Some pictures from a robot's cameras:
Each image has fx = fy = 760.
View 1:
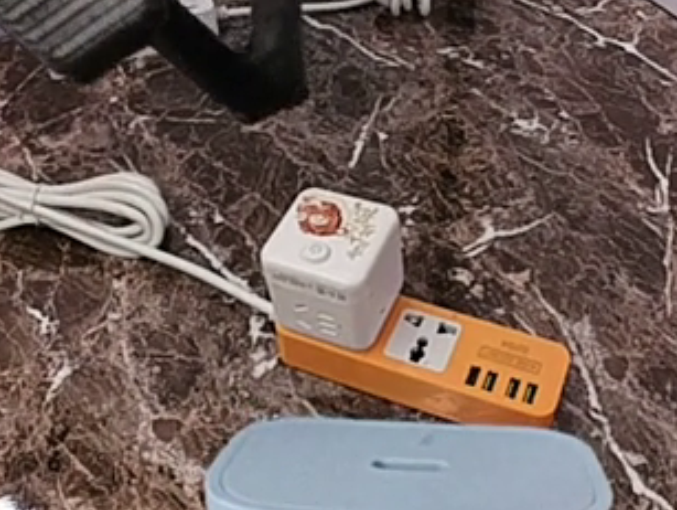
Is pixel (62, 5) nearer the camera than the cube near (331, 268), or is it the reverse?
pixel (62, 5)
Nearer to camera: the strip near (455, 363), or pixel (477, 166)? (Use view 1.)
the strip near (455, 363)
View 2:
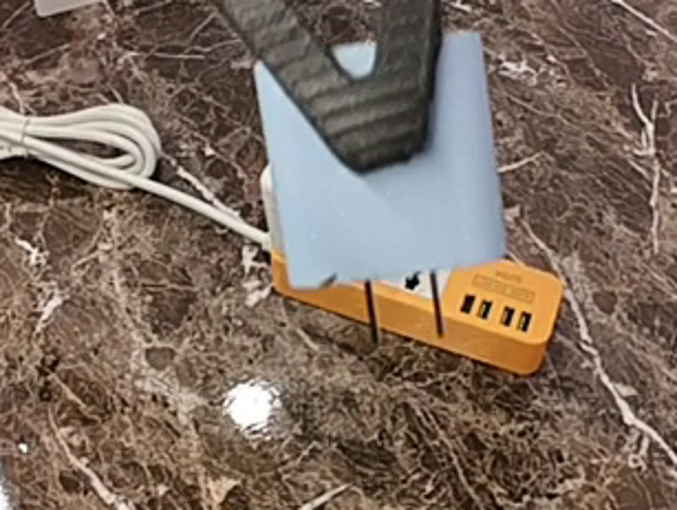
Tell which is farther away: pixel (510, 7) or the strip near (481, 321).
pixel (510, 7)
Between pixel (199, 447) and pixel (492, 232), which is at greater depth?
pixel (199, 447)
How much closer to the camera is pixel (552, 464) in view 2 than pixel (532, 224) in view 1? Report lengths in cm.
12.9 cm
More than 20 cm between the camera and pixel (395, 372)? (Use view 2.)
yes
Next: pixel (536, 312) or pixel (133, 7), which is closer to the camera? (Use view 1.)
pixel (133, 7)
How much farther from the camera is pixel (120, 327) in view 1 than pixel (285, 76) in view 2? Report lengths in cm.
33.2 cm
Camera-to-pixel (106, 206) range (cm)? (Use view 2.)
roughly 47.6 cm
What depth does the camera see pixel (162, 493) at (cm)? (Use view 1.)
roughly 37.9 cm
